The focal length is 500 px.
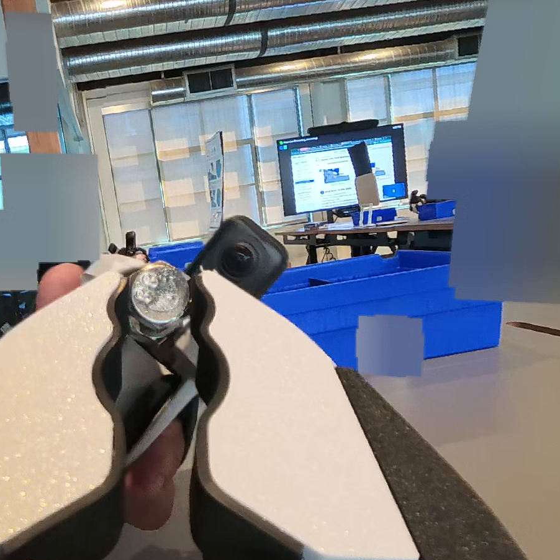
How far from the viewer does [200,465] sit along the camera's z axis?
7.3cm

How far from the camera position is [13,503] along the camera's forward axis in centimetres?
6.0

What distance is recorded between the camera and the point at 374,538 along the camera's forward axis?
6.9 cm

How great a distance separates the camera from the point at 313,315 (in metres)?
0.545

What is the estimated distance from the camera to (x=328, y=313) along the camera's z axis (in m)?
0.550
